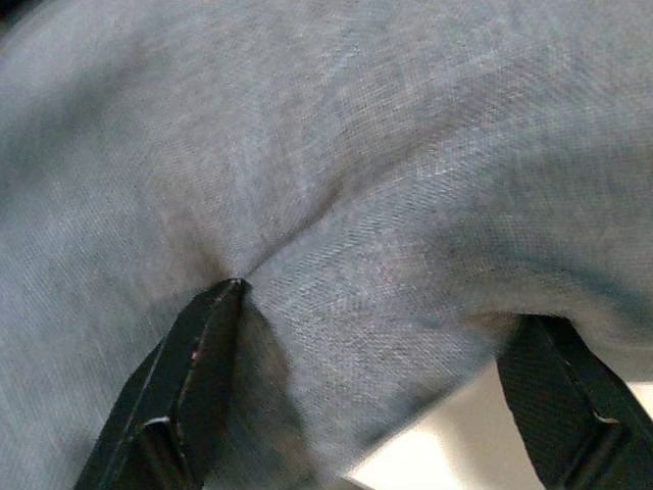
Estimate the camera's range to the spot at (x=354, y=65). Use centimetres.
8.8 cm or so.
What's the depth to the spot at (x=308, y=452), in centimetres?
Close to 9.9 cm.
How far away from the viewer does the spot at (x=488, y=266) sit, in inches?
Close to 3.2 in.
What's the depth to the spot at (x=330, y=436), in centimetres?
Depth: 9.7 cm.
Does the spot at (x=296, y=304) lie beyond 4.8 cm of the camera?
yes
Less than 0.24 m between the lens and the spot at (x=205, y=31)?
yes
